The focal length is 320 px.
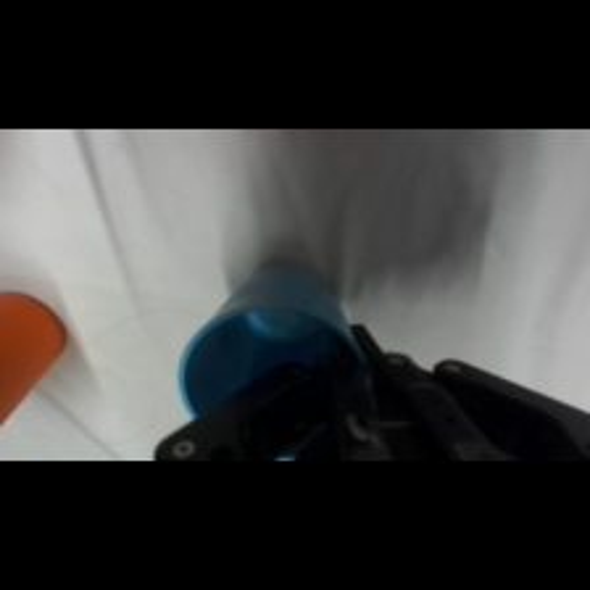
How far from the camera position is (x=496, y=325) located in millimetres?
201

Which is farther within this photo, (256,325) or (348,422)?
(256,325)

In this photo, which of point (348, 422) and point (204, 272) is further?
point (204, 272)

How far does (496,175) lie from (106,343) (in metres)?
0.262

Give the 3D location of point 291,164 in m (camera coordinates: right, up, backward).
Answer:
(-0.003, 0.072, -0.170)

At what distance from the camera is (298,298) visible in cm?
12.9

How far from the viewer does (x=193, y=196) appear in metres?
0.179

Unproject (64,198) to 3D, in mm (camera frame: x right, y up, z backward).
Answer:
(-133, 58, -183)

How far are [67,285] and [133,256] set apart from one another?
0.052 metres

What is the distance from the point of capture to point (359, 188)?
0.566ft

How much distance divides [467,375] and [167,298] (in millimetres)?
174

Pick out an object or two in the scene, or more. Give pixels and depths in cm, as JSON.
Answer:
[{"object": "blue cup", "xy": [262, 346], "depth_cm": 19.4}]

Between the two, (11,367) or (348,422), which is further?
(11,367)

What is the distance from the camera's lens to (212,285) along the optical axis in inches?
7.90

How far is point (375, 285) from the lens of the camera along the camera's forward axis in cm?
19.5

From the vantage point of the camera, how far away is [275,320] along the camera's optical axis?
0.202 metres

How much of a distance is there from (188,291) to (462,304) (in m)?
0.171

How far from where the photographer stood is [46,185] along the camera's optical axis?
18.1 centimetres
